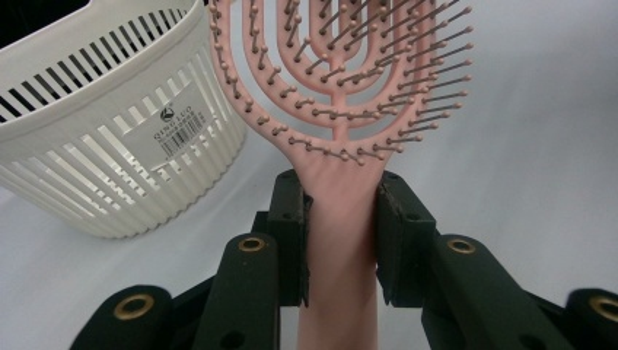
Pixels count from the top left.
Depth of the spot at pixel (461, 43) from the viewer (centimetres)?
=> approx. 28.5 centimetres
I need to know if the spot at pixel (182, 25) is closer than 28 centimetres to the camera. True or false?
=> true
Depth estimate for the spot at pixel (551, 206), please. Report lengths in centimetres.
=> approx. 17.3 centimetres
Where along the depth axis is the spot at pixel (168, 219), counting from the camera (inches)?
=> approx. 8.3 inches
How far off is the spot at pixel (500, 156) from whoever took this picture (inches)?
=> approx. 7.9 inches
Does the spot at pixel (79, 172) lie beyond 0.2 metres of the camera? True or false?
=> false
